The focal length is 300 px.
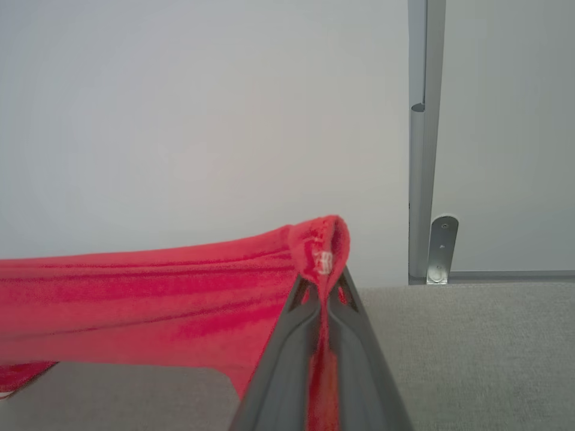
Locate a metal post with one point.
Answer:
(420, 150)

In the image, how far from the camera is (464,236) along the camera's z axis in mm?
573

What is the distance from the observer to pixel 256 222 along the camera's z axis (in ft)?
1.684

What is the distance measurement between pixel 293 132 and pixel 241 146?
82 mm

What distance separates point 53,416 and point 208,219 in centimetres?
31.1

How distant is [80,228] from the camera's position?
57.9cm

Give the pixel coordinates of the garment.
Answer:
(118, 299)

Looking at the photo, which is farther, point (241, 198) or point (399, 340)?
point (241, 198)

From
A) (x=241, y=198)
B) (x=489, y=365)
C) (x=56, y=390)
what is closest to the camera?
(x=489, y=365)

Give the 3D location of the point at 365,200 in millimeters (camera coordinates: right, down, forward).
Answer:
(124, -23, 460)

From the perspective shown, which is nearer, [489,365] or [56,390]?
[489,365]

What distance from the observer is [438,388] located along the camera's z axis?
21.5 cm

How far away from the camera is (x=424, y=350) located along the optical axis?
24.0 cm

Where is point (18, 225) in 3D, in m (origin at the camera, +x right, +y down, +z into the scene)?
(-0.510, 0.019, 0.598)

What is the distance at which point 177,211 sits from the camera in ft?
1.706

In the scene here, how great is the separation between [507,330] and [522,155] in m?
0.358

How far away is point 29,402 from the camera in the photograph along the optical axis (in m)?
0.292

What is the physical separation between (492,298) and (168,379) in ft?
1.026

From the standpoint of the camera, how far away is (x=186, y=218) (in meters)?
0.527
